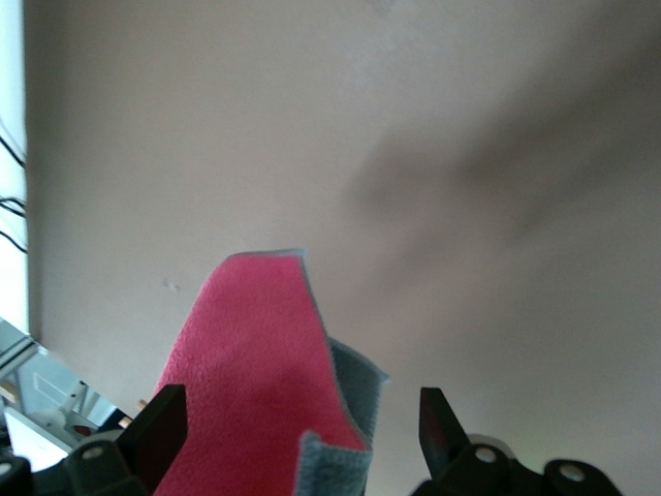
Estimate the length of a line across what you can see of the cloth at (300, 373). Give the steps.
Actual span ~ 12.1 cm
Edges: (162, 373), (382, 373)
Span in pixels = 382 - 162 = 220 px
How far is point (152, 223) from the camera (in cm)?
53.6
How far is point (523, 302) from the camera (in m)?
0.383
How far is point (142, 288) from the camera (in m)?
0.640
